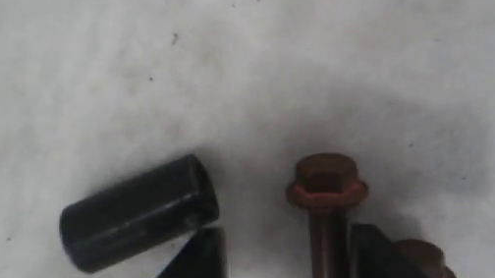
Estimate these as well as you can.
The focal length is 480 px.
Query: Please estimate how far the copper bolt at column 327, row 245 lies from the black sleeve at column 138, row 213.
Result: 4 centimetres
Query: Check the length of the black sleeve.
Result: 4 centimetres
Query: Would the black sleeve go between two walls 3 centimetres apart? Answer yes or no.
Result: yes
